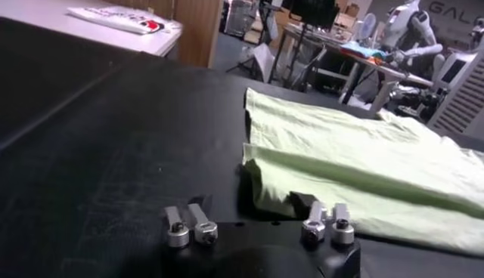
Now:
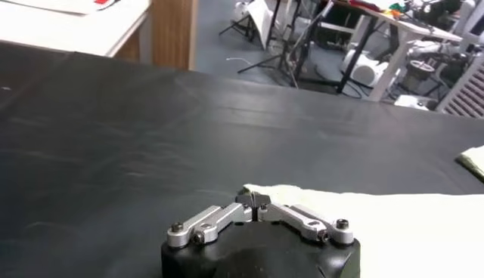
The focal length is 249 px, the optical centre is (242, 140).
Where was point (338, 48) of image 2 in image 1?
[333, 92]
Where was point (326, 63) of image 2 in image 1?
hidden
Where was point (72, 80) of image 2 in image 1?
[145, 63]
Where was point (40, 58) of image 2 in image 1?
[124, 52]
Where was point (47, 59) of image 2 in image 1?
[128, 52]
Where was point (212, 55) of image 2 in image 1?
hidden
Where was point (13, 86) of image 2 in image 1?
[115, 62]
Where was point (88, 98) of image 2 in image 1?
[156, 72]
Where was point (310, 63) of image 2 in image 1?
hidden
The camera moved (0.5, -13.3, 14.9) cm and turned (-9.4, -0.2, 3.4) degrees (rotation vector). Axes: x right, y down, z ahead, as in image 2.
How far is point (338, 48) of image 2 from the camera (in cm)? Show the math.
In image 1: (333, 92)
Lens distortion: small
Without the rotation = (333, 92) rotated by (9.4, 0.2, -3.4) degrees = (334, 42)
Disparity in y = 42 - 48 = -6 px, too small to triangulate
Depth: about 288.5 cm
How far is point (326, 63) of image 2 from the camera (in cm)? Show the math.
In image 1: hidden, so can't triangulate
Depth: about 252.5 cm
